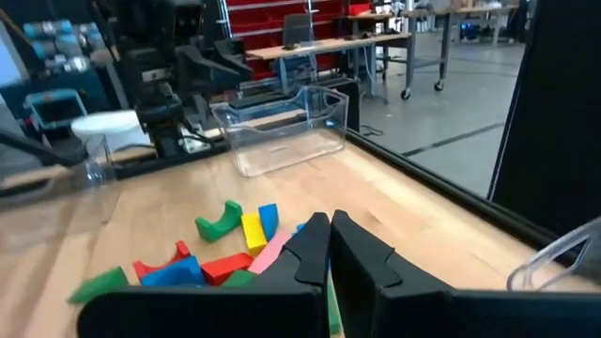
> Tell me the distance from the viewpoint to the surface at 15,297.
36.4 cm.
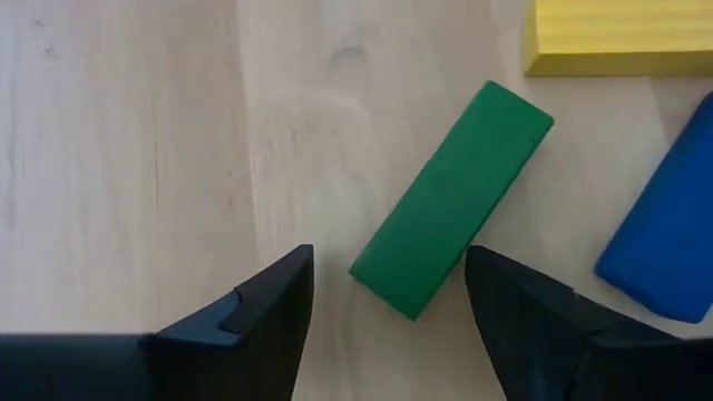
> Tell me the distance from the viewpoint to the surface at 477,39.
12.8 cm.
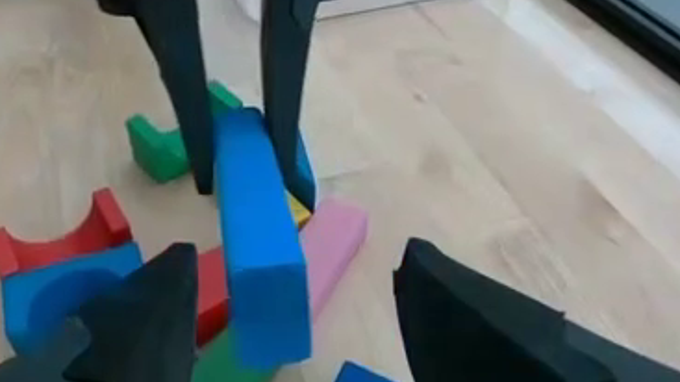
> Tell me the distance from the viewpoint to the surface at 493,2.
48.3 cm.
